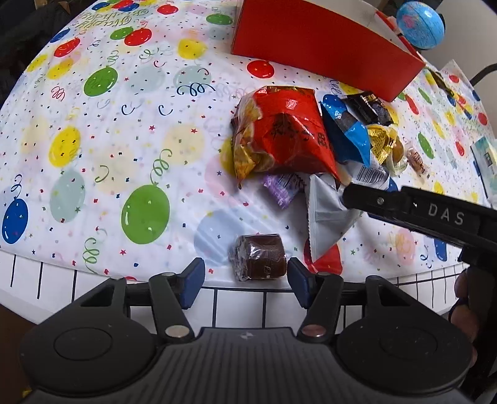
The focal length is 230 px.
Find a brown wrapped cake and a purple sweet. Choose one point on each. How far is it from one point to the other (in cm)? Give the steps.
Brown wrapped cake: pixel (257, 261), depth ≈ 14.7 cm
Purple sweet: pixel (282, 186), depth ≈ 19.0 cm
Difference across the image ≈ 5.7 cm
Depth difference = 19.0 - 14.7 = 4.3 cm
Total distance = √(difference across the image² + depth difference²) = √(5.7² + 4.3²) = 7.1 cm
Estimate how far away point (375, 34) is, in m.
0.20
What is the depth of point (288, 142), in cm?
16.7
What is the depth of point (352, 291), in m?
0.09
